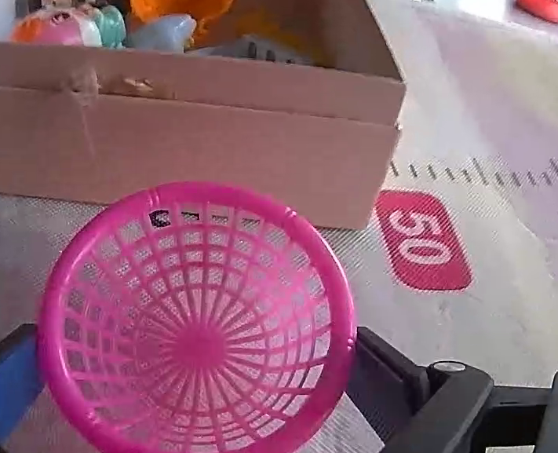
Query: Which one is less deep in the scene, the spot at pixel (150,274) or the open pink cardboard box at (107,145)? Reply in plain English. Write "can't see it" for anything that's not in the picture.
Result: The spot at pixel (150,274) is nearer the lens.
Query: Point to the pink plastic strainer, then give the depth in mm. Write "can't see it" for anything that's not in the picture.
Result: (197,334), 129 millimeters
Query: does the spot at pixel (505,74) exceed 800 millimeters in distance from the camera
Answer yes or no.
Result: no
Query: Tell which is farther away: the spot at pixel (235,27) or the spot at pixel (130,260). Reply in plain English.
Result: It would be the spot at pixel (235,27).
